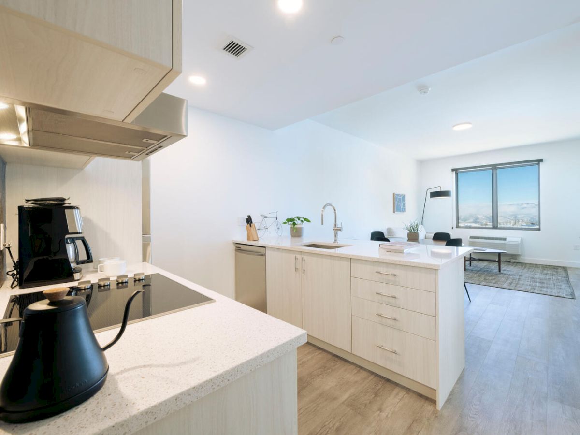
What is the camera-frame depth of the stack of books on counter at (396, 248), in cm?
194.7
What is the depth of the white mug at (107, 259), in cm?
147.2
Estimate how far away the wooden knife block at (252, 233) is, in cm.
304.5
